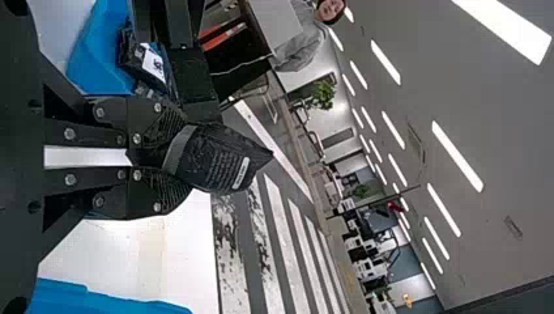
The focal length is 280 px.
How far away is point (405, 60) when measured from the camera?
4.888 m

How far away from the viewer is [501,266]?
14.546 ft

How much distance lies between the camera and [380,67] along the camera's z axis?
6305mm

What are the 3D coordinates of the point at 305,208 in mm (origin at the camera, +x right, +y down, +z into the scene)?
(489, 1097, 5887)

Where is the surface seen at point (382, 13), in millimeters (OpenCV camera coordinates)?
(1809, -2552, 5066)

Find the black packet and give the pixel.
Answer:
[218, 160]

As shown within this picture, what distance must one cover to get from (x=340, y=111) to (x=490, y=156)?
6826mm

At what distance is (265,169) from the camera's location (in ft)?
14.061

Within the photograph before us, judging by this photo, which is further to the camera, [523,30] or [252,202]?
[252,202]

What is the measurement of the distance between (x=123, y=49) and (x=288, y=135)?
734.5 centimetres

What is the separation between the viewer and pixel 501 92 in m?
2.870

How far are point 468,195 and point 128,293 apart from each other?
17.508 ft

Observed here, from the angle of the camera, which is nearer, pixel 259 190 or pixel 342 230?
pixel 259 190

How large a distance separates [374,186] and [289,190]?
21.364 ft

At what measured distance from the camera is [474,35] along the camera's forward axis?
2.941 metres

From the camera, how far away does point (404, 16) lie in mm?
4310

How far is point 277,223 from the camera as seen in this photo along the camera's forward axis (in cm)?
375.1

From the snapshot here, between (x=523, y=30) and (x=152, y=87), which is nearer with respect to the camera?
(x=152, y=87)
